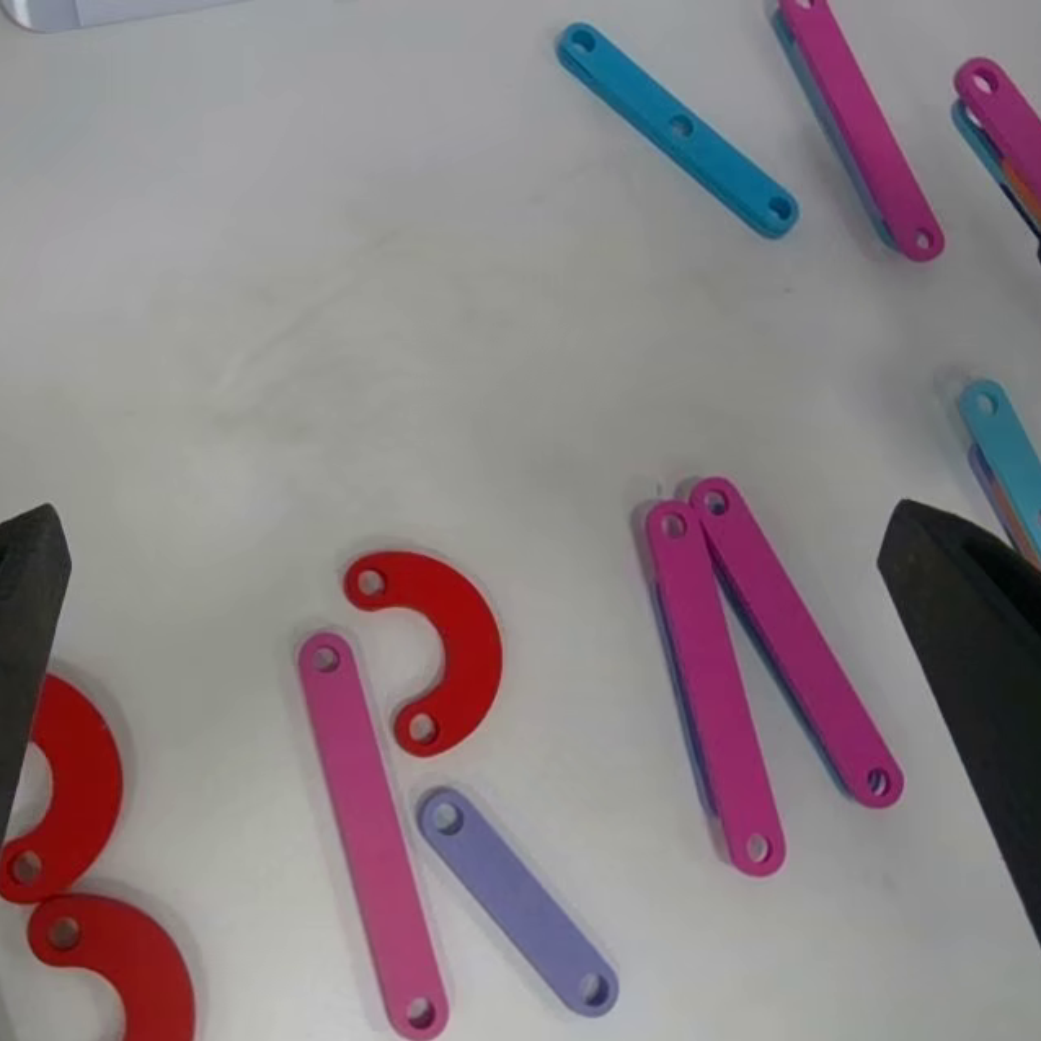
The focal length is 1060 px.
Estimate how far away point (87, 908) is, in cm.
30.6
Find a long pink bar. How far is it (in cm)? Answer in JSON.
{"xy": [863, 764], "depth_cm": 36.3}
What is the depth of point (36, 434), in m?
0.340
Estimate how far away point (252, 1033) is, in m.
0.314
